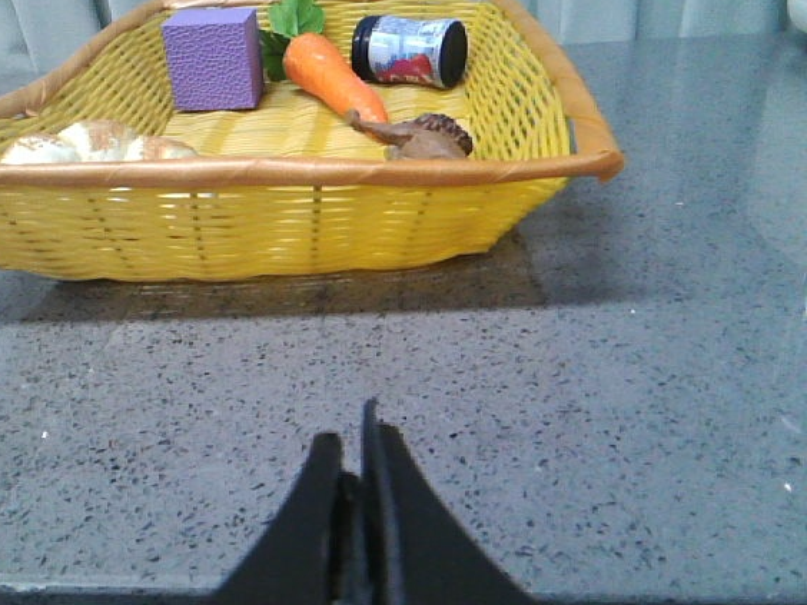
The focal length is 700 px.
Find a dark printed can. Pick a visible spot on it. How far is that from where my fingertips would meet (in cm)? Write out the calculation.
Where the fingertips would meet: pixel (362, 484), depth ≈ 11.7 cm
Dark printed can: pixel (395, 49), depth ≈ 52.5 cm
Forward = object depth − fingertip depth = 52.5 − 11.7 = 40.8 cm
Right of the fingertips ≈ 3.5 cm
Down from the fingertips ≈ -21.1 cm
Distance = √(forward² + right² + down²) = √(40.8² + 3.5² + (-21.1)²) = 46.1 cm
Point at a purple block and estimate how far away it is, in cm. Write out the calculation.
Pixel: (211, 43)
Edges: (208, 8), (217, 110)
Apparent size = √((217 − 208)² + (110 − 8)²) = 102 px
Physical size ≈ 7.3 cm
Depth = focal length × physical size / apparent size = 700 × 7.3 / 102 = 50.1 cm
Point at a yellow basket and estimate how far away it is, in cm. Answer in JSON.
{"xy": [289, 193], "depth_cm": 25.9}
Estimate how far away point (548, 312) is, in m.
0.284
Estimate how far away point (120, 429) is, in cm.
23.8
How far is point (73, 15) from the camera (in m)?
0.715
